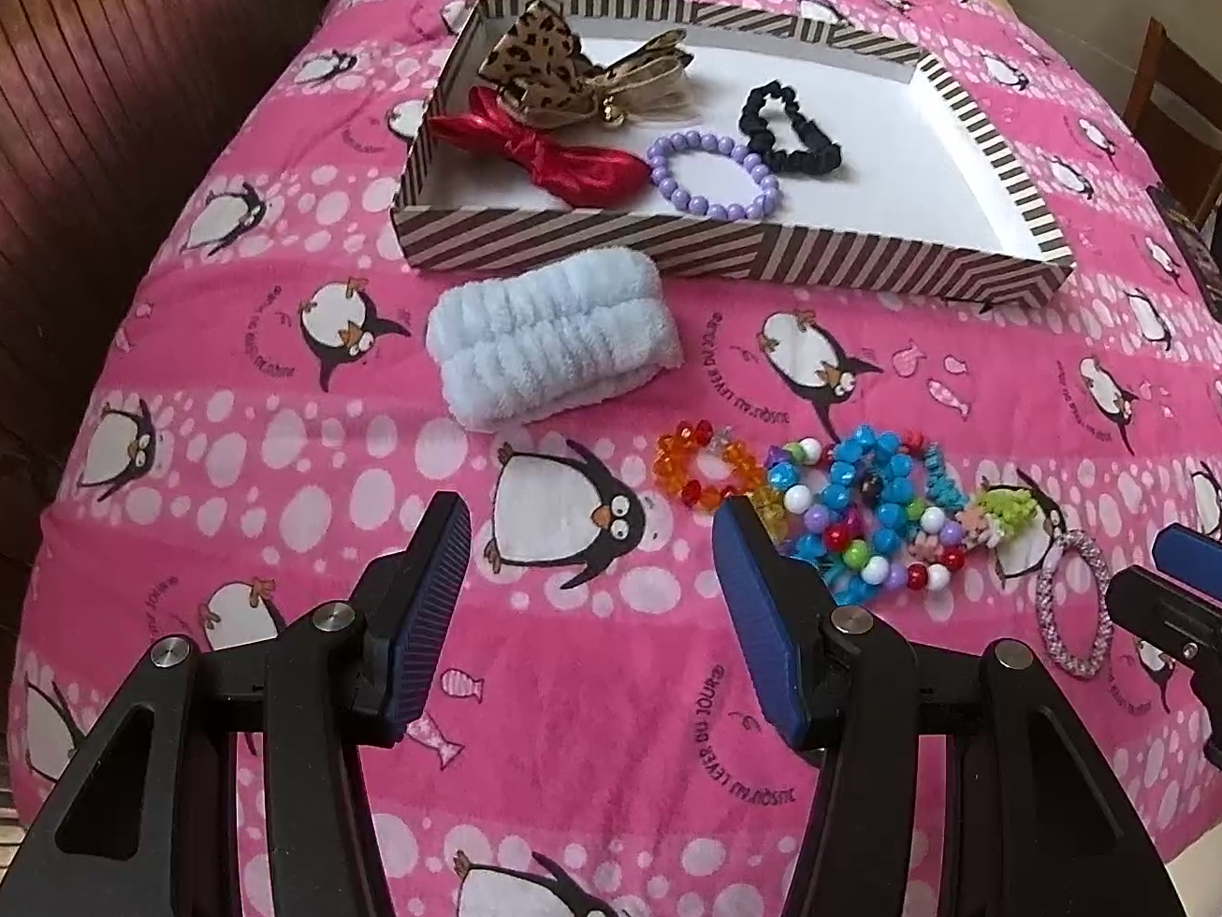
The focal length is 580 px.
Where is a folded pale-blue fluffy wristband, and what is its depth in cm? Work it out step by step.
Pixel: (554, 336)
Edges: (438, 368), (667, 307)
Apparent size = sqrt((667 - 438)**2 + (368 - 307)**2) = 237 px
Physical size ~ 7.8 cm
Distance = focal length * physical size / apparent size = 580 * 7.8 / 237 = 19.1 cm
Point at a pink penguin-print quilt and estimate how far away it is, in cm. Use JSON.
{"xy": [240, 415], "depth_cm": 19.8}
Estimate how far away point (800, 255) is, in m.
0.22
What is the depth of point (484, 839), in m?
0.13
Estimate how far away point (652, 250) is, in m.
0.22
